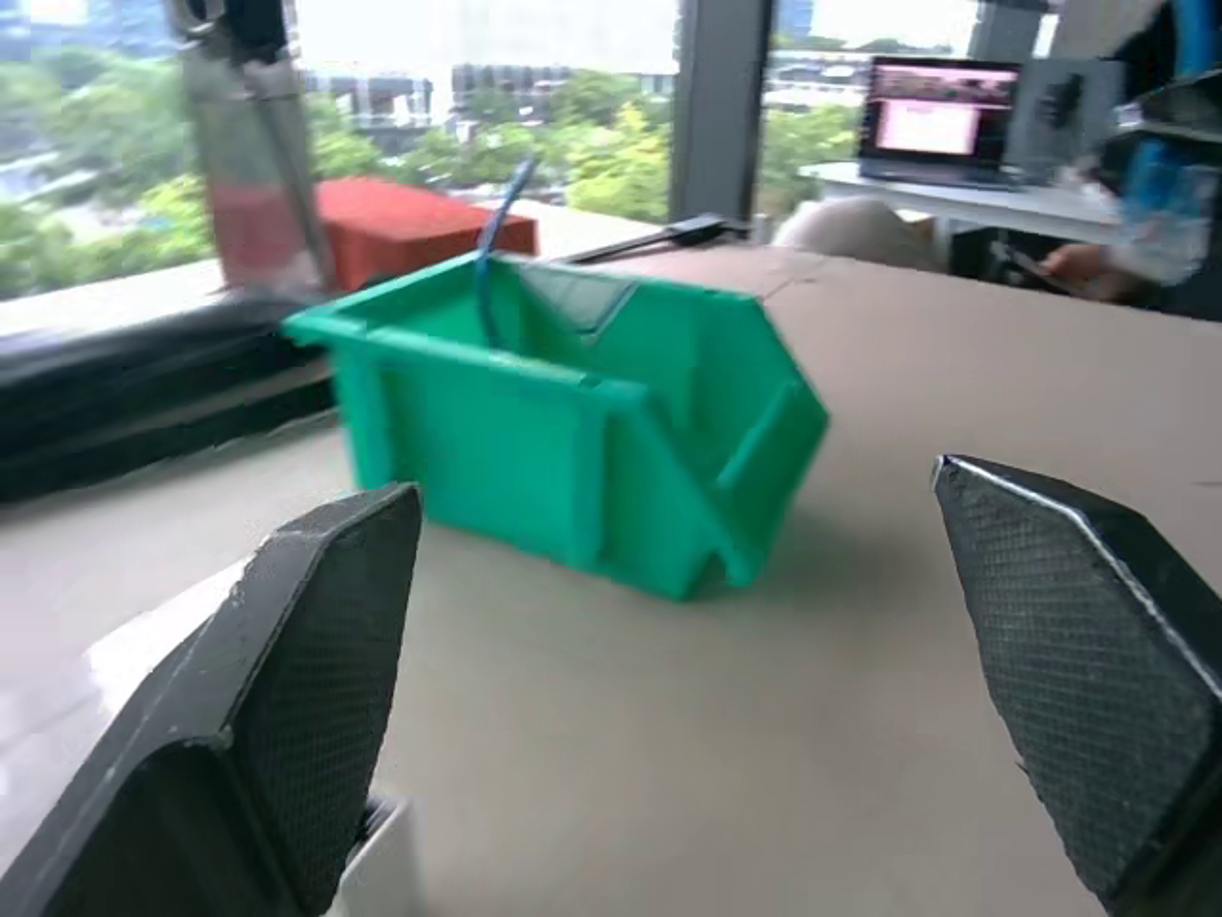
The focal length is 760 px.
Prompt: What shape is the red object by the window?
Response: Roughly a rectangular block

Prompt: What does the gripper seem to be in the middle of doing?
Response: It seems to be approaching a green container on the table with its jaws open, though the exact task isn't clear.

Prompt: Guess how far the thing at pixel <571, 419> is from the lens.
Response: 24.1 centimetres

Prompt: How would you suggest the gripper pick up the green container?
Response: Pinch one of its side walls near the rim and lift it slowly, keeping it level so nothing slips out of the open front.

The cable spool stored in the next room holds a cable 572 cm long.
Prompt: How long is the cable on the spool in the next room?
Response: 572 cm

